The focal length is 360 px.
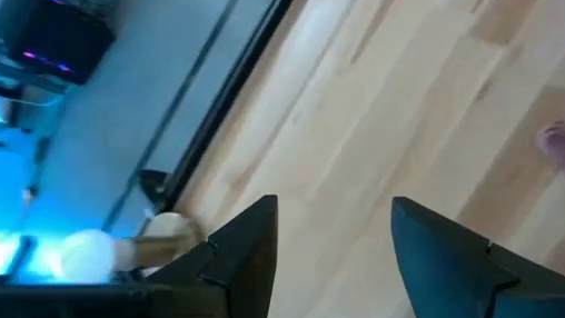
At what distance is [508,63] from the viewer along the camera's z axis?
0.315 meters

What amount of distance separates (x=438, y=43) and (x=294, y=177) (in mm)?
211

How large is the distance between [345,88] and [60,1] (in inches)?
104.27

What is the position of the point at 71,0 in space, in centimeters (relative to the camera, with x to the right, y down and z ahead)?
(-150.6, -113.6, 260.8)

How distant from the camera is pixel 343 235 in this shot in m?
0.371

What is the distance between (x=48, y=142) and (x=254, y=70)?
2861 millimetres

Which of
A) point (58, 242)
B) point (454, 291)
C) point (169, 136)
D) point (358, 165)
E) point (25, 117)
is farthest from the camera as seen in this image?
point (25, 117)

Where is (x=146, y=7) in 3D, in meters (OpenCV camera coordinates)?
(-0.921, -1.030, 2.455)

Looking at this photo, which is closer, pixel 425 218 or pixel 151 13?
pixel 425 218

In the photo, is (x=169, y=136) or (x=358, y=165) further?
(x=169, y=136)

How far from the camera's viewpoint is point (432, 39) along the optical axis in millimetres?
362

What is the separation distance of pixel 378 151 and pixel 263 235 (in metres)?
0.306

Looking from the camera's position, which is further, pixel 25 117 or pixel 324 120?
pixel 25 117

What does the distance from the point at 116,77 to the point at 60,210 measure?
960 millimetres

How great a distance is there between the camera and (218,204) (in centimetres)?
47.9

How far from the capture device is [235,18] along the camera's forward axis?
6.315 ft

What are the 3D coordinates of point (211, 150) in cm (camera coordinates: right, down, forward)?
(-9.8, -1.2, 50.8)

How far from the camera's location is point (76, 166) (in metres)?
2.464

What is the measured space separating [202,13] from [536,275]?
2.265 meters

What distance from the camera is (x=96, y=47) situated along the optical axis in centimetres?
258.0

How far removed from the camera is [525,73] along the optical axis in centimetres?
30.5

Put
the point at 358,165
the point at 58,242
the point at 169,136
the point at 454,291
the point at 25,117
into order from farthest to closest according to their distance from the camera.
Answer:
the point at 25,117
the point at 58,242
the point at 169,136
the point at 358,165
the point at 454,291

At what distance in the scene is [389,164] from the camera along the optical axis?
35.9 cm
